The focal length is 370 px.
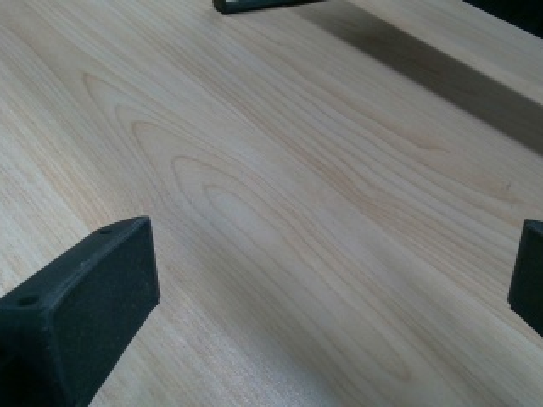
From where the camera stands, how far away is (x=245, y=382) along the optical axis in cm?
17.9

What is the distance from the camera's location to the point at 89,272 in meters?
0.072

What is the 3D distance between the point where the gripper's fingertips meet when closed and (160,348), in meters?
0.120

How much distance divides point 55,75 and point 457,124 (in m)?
0.385

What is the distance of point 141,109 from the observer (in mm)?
307

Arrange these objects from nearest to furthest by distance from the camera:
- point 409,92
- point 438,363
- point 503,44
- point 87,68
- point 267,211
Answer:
point 438,363, point 267,211, point 87,68, point 409,92, point 503,44

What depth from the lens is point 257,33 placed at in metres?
0.442

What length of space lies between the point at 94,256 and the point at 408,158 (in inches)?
11.82

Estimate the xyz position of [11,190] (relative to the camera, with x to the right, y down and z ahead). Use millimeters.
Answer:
(-155, -8, 232)

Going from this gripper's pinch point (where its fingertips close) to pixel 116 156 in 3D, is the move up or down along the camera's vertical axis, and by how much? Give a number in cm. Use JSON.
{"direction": "up", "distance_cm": 3.9}

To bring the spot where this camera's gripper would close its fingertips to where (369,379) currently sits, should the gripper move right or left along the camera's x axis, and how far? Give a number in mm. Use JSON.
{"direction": "right", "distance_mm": 34}

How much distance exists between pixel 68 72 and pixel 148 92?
0.067 m

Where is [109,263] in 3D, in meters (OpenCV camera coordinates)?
(-0.033, 0.012, 0.078)

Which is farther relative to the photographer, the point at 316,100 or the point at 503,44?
the point at 503,44

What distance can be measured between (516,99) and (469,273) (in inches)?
13.29

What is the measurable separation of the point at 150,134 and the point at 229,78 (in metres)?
0.113

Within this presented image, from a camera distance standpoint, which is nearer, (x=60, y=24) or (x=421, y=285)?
(x=421, y=285)

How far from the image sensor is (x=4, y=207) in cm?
22.4

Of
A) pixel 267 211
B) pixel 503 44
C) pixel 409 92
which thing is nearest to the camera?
pixel 267 211

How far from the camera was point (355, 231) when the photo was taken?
25.6cm

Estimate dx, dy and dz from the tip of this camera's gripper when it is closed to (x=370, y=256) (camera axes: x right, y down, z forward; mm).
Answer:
(49, 29, 132)

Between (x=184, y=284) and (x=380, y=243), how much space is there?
13.3 cm

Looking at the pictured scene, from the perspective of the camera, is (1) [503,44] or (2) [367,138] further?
(1) [503,44]

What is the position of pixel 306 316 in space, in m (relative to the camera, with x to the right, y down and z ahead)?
(0.020, 0.064, 0.207)

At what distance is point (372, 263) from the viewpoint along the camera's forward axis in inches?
9.44

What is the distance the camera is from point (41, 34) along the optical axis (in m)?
0.354

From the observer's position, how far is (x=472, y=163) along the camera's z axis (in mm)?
338
